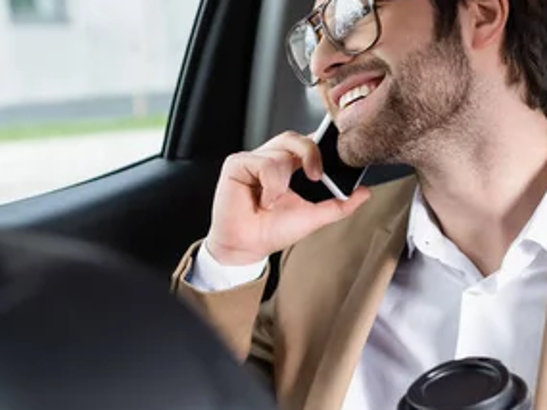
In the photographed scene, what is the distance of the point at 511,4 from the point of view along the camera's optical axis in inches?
66.3

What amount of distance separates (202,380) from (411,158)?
3.33ft

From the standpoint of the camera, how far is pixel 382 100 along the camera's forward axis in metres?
1.55

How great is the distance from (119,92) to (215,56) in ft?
1.03

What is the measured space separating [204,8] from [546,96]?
3.47ft

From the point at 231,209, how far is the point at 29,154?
2.11ft

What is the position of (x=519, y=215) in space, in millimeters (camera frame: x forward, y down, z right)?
(1503, 14, 321)

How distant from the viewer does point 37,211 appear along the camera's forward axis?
1988 mm

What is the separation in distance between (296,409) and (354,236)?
28 centimetres

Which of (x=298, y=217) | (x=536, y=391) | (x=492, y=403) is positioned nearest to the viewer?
(x=492, y=403)

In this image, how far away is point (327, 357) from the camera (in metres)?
1.46

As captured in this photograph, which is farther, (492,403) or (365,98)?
(365,98)

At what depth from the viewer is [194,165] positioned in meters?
2.43

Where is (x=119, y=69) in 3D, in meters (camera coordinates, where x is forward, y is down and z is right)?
(2.24, -0.26, -0.30)

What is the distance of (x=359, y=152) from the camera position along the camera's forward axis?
156cm

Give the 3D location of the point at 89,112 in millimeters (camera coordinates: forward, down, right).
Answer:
(2155, -173, -343)

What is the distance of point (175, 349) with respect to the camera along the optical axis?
558 mm

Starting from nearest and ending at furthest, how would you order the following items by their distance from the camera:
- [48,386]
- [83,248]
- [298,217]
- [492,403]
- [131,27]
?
[48,386]
[83,248]
[492,403]
[298,217]
[131,27]

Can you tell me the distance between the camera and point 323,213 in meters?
1.52

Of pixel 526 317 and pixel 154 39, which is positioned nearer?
pixel 526 317

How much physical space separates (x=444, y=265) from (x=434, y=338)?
0.32 ft

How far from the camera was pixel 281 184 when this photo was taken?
1537 mm

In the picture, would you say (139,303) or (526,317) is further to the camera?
(526,317)
